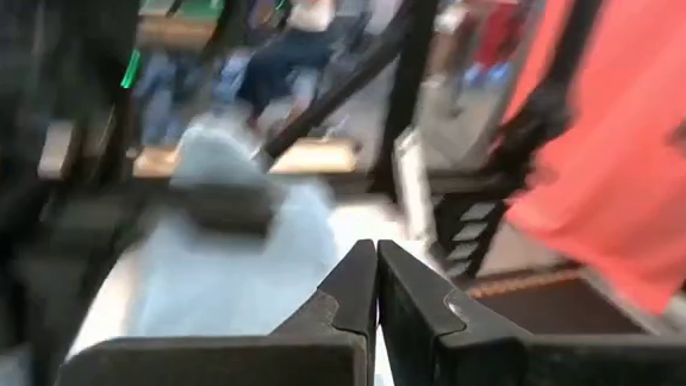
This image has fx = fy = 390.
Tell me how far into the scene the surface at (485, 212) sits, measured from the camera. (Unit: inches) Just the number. 24.2
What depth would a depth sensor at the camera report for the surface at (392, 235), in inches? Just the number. 19.7
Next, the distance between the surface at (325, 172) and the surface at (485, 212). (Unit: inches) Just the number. 10.5
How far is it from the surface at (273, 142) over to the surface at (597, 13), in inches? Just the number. 18.6
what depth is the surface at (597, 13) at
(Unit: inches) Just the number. 20.6
